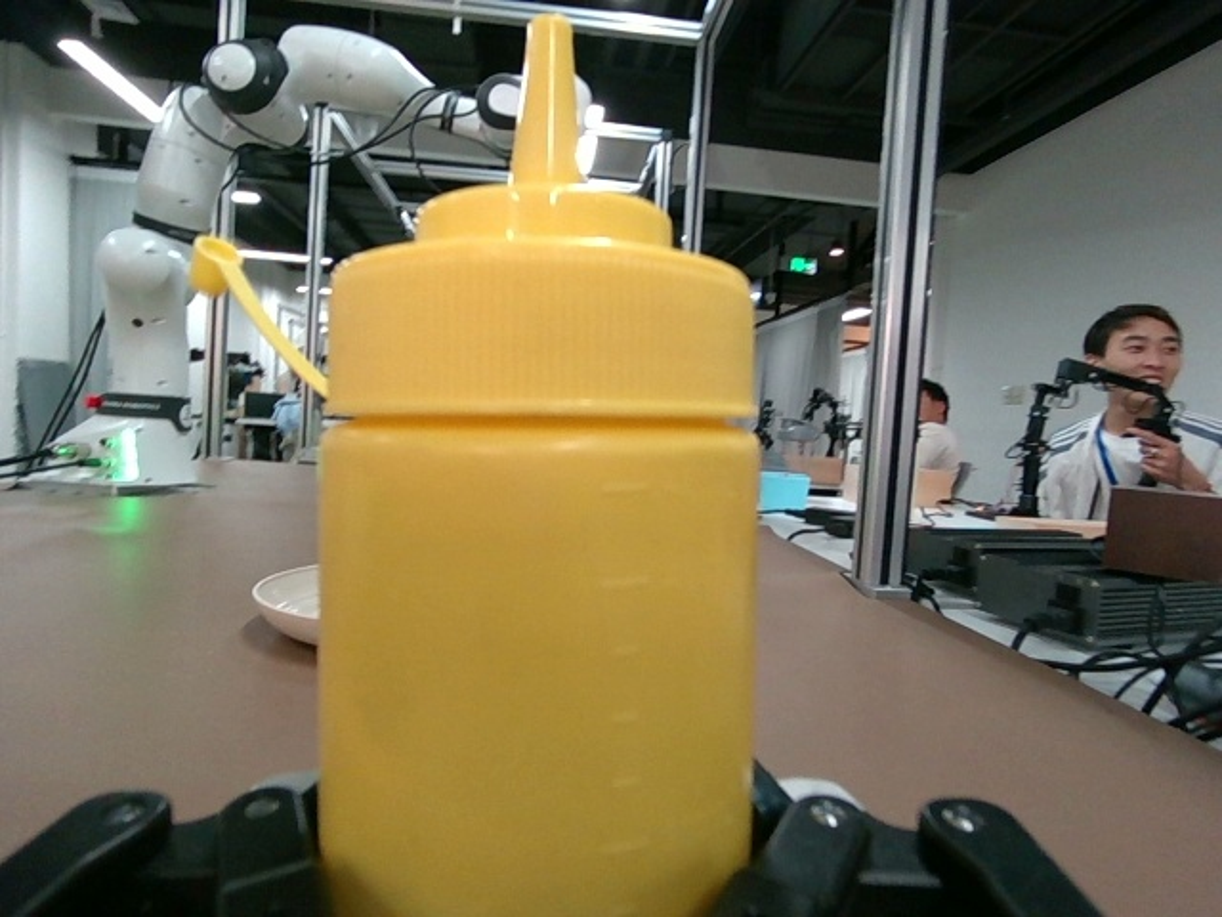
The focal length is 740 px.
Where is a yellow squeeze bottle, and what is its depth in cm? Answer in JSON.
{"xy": [537, 663], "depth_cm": 8.6}
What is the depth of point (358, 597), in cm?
9.2
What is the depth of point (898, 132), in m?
0.74
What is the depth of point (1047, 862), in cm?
9.0
